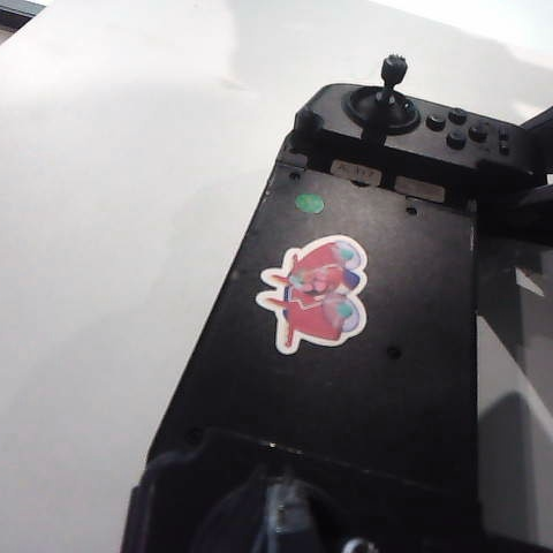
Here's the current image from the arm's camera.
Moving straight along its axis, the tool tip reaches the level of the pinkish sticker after 69 mm.
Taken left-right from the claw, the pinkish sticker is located 6 mm to the right.
